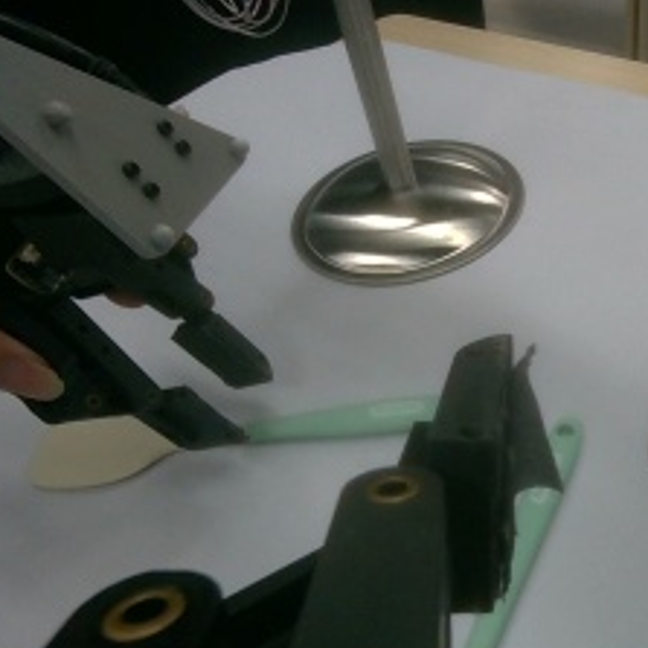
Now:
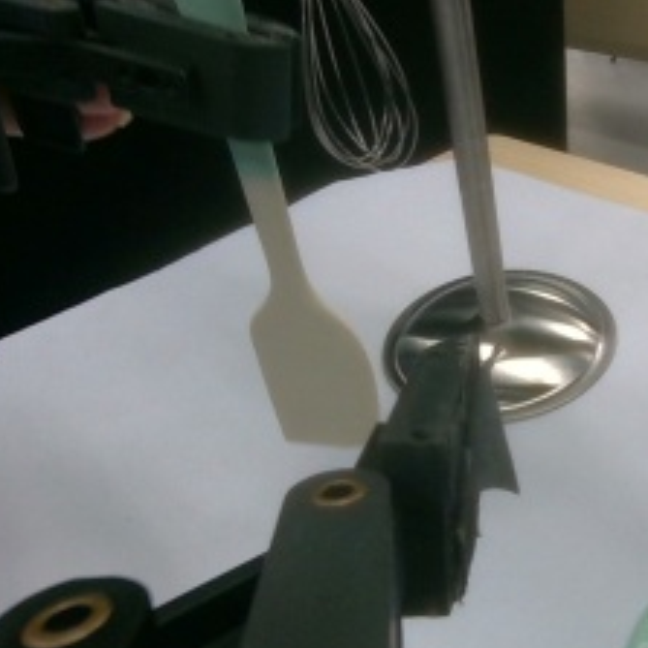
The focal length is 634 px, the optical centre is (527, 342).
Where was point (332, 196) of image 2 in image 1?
[227, 85]
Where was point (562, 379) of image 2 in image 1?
[466, 239]
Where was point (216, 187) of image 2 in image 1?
hidden
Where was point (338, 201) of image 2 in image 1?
[234, 91]
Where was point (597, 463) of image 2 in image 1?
[506, 311]
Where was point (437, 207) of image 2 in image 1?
[339, 88]
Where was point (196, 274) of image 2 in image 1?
hidden
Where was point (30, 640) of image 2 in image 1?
on the gripper
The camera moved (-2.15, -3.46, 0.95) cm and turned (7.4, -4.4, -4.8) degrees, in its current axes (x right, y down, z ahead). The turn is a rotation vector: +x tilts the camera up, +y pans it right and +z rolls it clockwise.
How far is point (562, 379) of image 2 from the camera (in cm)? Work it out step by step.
Same point in image 1: (466, 239)
Lens distortion: small
Without the rotation = (466, 239) rotated by (-7.4, 4.4, 4.8) degrees = (521, 319)
Shift in y = 319 - 379 = -60 px
Pixels from centre = 319 - 342 = -23 px
Depth = (focal length · move down - pixels from centre · move ahead) / shift = (634 · (-3.46) - (-23) · 0.95) / (-60) = (-2193.64 - (-21.85)) / (-60) = -2171.79 / (-60) = 36.2 cm
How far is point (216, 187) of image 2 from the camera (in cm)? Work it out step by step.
Same point in image 1: hidden, so can't triangulate
Estimated depth ≈ 57.0 cm
